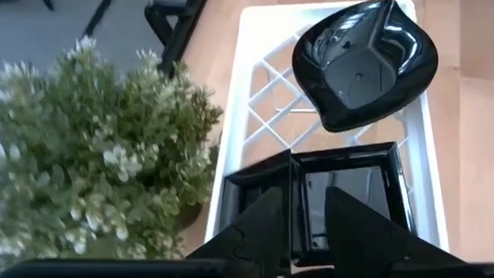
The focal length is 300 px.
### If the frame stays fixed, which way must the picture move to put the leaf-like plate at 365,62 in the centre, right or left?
Left

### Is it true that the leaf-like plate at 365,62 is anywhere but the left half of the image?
Yes

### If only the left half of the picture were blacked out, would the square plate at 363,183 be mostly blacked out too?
No

